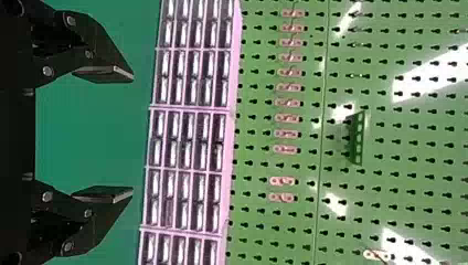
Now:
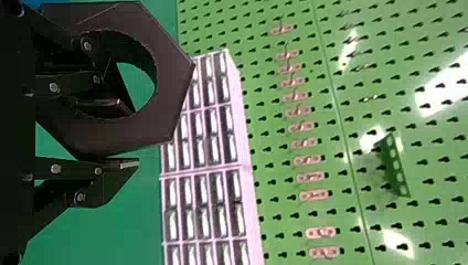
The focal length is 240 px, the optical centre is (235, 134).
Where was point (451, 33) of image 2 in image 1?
[444, 31]
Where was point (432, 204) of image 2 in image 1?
[375, 174]
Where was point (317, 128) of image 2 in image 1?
[302, 92]
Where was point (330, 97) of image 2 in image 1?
[322, 66]
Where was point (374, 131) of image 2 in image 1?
[350, 106]
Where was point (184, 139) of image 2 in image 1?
[179, 76]
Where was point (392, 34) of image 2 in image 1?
[394, 19]
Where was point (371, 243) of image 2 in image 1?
[320, 195]
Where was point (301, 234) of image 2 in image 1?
[266, 180]
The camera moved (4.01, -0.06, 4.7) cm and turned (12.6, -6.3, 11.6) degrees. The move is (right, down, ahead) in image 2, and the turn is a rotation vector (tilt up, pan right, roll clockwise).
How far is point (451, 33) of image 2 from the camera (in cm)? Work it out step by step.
In image 1: (444, 31)
Lens distortion: small
Without the rotation = (444, 31) rotated by (-12.6, 6.3, -11.6) degrees = (452, 40)
Parallax in y = 40 - 33 = 7 px, too small to triangulate
Depth by eye ≈ 66.4 cm
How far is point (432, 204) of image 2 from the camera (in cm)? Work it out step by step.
In image 1: (375, 174)
Lens distortion: small
Without the rotation = (375, 174) rotated by (-12.6, 6.3, -11.6) degrees = (433, 200)
Parallax in y = 200 - 204 = -4 px, too small to triangulate
Depth by eye ≈ 58.6 cm
